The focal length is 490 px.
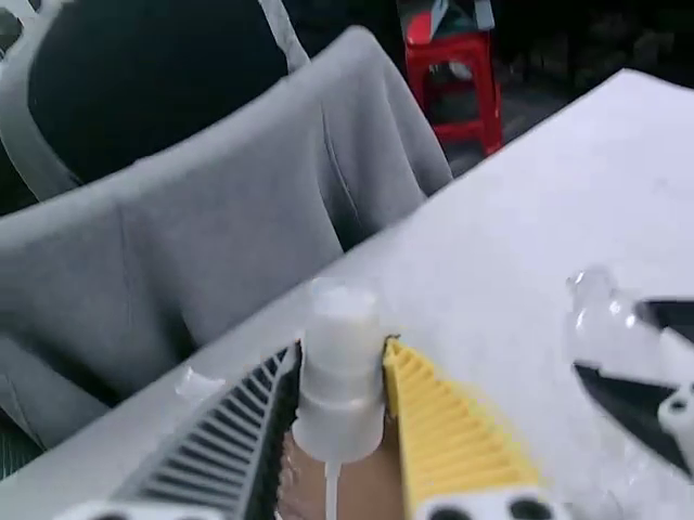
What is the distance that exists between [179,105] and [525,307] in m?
0.50

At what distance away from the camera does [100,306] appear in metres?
0.48

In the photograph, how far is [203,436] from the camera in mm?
89

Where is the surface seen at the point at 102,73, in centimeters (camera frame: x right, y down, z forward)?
(-30.6, -23.6, 61.8)

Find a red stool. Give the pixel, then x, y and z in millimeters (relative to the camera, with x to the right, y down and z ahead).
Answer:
(455, 54), at (401, -752, 1790)

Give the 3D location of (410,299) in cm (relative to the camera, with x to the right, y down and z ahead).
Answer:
(6.7, 4.0, 51.0)

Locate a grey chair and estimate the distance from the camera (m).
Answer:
(217, 228), 0.478 m

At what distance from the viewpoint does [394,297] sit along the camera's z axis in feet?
1.70

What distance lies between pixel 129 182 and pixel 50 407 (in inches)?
10.34

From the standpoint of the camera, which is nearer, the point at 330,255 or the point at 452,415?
the point at 452,415

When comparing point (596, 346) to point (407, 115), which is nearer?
point (596, 346)

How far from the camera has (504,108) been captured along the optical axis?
82.84 inches

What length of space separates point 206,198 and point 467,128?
5.390 ft

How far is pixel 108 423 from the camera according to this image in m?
0.49

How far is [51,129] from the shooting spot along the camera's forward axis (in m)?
0.62

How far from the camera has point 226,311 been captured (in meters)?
0.54

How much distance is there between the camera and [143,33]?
0.62m

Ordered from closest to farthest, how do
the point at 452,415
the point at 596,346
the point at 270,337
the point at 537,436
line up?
the point at 452,415 → the point at 596,346 → the point at 537,436 → the point at 270,337

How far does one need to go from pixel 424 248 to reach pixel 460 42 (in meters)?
1.46
